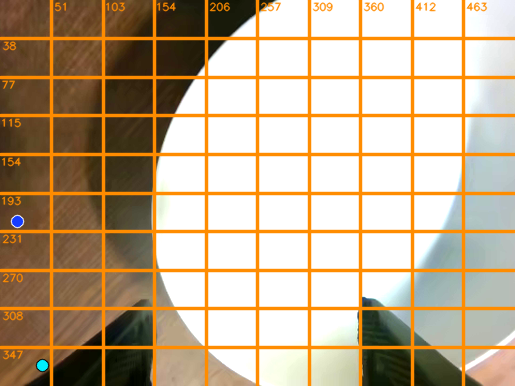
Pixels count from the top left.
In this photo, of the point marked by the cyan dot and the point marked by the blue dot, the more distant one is the point marked by the cyan dot.
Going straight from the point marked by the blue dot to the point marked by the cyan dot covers 3.8 in.
